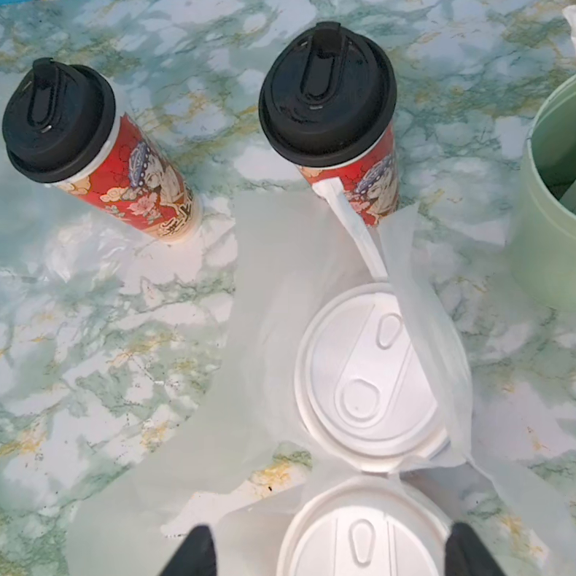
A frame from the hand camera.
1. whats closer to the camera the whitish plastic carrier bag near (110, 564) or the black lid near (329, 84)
black lid
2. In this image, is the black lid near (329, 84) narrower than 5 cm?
No
